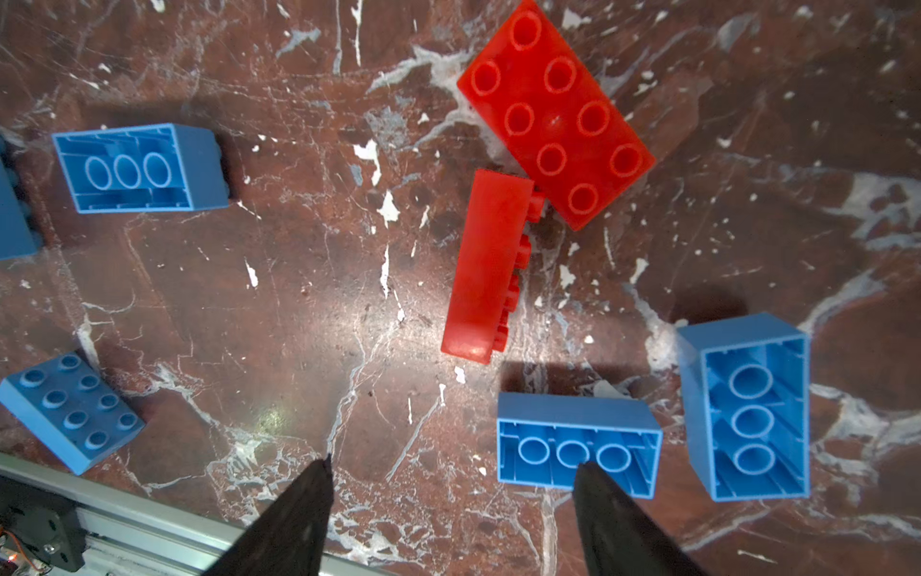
Prompt: distance left right from fingers to the side-lying red studded plastic brick? (in inches)
Response: right: 0.6

Prompt: What is the depth value of the side-lying red studded plastic brick? (in inches) Digits only.
Response: 4.4

Prompt: Determine the vertical component, in the gripper camera image, of the side-lying red studded plastic brick's offset from the gripper's pointing line. (in inches)
Response: up: 1.7

